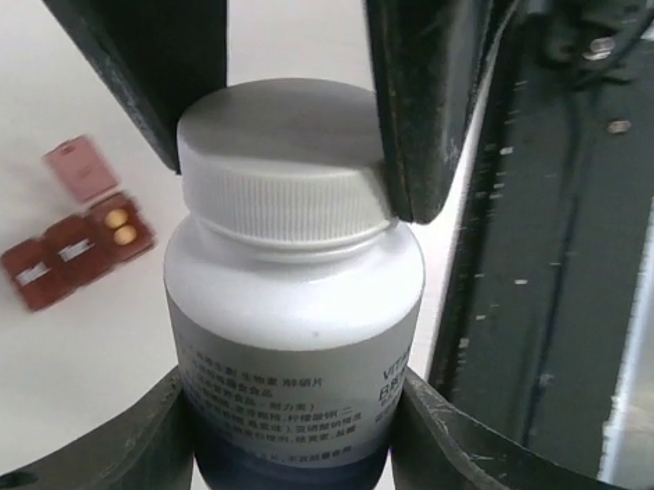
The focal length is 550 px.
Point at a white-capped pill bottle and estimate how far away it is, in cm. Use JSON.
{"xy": [292, 334], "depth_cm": 9.0}
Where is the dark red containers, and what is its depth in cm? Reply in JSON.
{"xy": [75, 255], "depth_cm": 31.9}
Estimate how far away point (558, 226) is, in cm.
37.8
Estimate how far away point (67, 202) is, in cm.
33.9
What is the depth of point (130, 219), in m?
0.328
